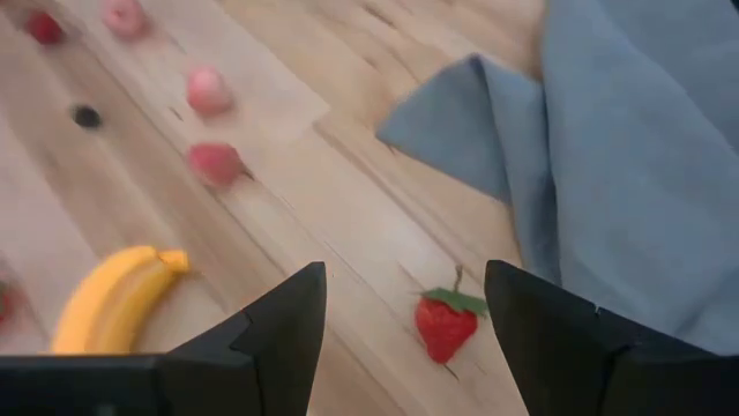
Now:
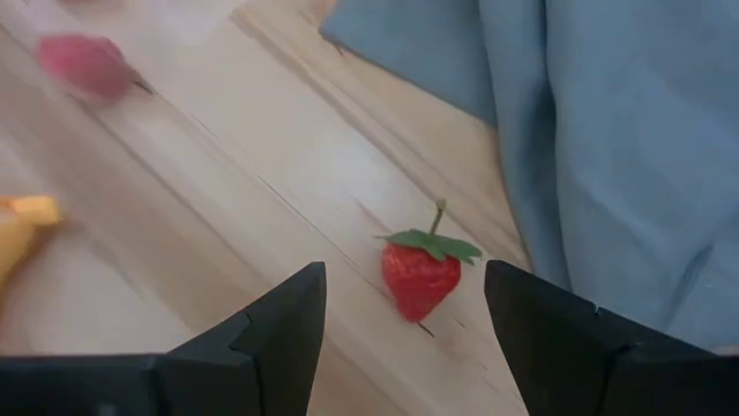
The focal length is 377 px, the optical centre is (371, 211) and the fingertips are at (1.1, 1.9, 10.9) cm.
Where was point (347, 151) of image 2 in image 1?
[393, 225]
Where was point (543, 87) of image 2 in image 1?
[547, 176]
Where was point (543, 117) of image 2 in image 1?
[548, 199]
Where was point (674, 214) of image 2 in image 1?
[659, 286]
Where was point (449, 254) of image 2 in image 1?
[467, 309]
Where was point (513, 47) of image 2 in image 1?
[521, 146]
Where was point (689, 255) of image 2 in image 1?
[675, 323]
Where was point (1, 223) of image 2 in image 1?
[155, 268]
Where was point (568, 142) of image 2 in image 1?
[568, 221]
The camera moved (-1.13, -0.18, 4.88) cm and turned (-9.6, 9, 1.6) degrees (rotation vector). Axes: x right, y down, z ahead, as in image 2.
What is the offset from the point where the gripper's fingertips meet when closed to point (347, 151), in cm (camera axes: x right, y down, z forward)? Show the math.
In image 1: (393, 225)
Lens distortion: small
Without the rotation = (393, 225) rotated by (9.6, -9, -1.6) degrees = (333, 162)
Parallax in x = 333 - 347 = -14 px
Pixels from centre = 333 - 371 = -38 px
Depth = (focal length × move right - pixels from centre × move ahead) / parallax = (377 × (-1.13) - (-38) × 4.88) / (-14) = (-426.01 - (-185.44)) / (-14) = -240.57 / (-14) = 17.2 cm
Right of the camera = (x - centre x) × depth / focal length = (347 - 371) × 17.2 / 377 = -1.1 cm
Down from the camera = (y - centre y) × depth / focal length = (151 - 211) × 17.2 / 377 = -2.7 cm
Offset = (right, down, depth) - fingertips = (-1.1, -2.7, 17.2) - (1.1, 1.9, 10.9) = (-2.2, -4.6, 6.3) cm
Between the fingers? no
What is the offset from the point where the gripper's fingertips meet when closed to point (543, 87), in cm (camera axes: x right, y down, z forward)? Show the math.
In image 1: (547, 176)
Lens distortion: small
Without the rotation = (547, 176) rotated by (9.6, -9, -1.6) degrees = (481, 111)
Parallax in x = 481 - 543 = -62 px
Pixels from centre = 481 - 371 = 110 px
Depth = (focal length × move right - pixels from centre × move ahead) / parallax = (377 × (-1.13) - 110 × 4.88) / (-62) = (-426.01 - 536.8) / (-62) = -962.81 / (-62) = 15.5 cm
Right of the camera = (x - centre x) × depth / focal length = (543 - 371) × 15.5 / 377 = 7.1 cm
Down from the camera = (y - centre y) × depth / focal length = (87 - 211) × 15.5 / 377 = -5.1 cm
Offset = (right, down, depth) - fingertips = (7.1, -5.1, 15.5) - (1.1, 1.9, 10.9) = (6.0, -7.0, 4.6) cm
Between the fingers? no
